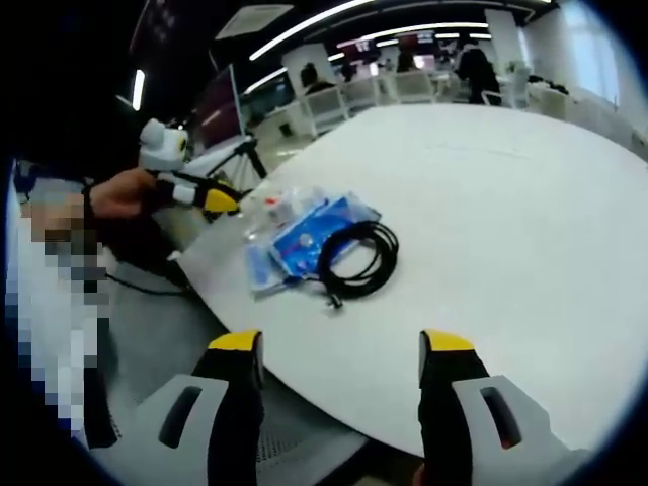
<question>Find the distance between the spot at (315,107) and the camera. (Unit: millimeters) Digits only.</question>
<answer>2154</answer>
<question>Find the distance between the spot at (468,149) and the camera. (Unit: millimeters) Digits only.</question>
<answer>411</answer>
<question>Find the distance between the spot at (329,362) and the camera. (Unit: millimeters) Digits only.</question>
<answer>191</answer>
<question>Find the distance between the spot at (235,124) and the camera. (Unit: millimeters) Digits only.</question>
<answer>504</answer>
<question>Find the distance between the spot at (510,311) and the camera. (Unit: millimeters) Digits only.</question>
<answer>156</answer>
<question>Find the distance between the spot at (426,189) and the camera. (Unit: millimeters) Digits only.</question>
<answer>345</answer>
